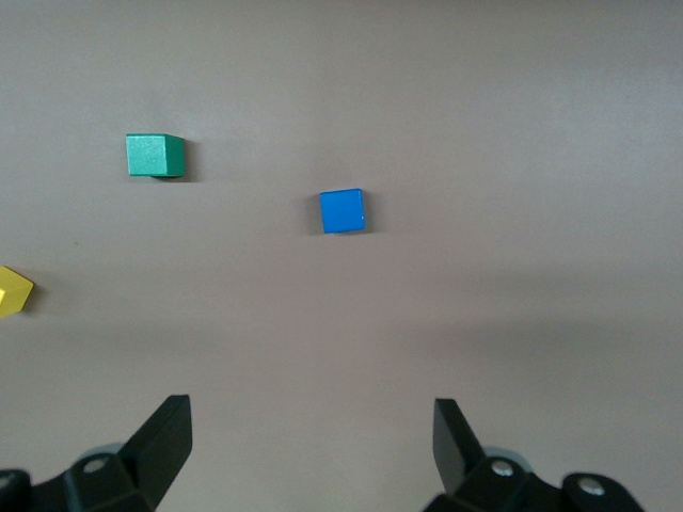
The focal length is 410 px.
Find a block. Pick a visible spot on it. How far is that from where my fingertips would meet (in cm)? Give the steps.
Where the fingertips would meet: at (316, 408), depth ≈ 16.4 cm
Block: at (155, 154), depth ≈ 49.6 cm
Forward = object depth − fingertip depth = 49.6 − 16.4 = 33.2 cm
Right of the fingertips ≈ -21.7 cm
Down from the fingertips ≈ -18.5 cm
Straight-line distance = √(forward² + right² + down²) = √(33.2² + (-21.7)² + (-18.5)²) = 43.8 cm
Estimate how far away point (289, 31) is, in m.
0.510
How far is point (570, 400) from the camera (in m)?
0.586
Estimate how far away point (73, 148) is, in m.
0.545
